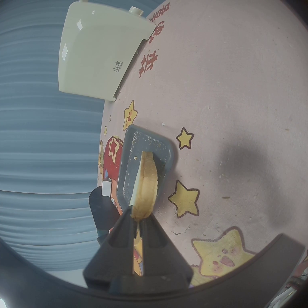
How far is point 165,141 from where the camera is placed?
0.109 meters

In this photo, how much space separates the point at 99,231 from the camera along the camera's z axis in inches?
6.74

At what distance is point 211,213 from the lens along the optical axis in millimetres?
75

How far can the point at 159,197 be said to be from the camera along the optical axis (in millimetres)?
123

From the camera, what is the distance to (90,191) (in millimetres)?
975

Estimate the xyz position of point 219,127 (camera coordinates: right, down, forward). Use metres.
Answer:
(0.051, -0.020, 0.074)

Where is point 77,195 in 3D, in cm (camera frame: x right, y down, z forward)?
(-79.7, 44.7, 88.8)

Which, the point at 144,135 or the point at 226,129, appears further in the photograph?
the point at 144,135

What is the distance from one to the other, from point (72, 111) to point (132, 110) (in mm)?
801

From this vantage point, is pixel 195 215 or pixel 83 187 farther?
pixel 83 187

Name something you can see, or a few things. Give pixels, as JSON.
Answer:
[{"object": "bread", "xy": [146, 182]}]

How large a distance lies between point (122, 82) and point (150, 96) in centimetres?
15.6

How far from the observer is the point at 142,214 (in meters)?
0.068

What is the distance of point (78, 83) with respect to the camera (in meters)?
0.181

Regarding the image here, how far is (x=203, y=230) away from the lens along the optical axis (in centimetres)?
7.7

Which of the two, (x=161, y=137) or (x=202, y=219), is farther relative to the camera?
(x=161, y=137)

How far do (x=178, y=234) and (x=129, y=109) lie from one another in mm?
214

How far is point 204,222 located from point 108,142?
1.006ft
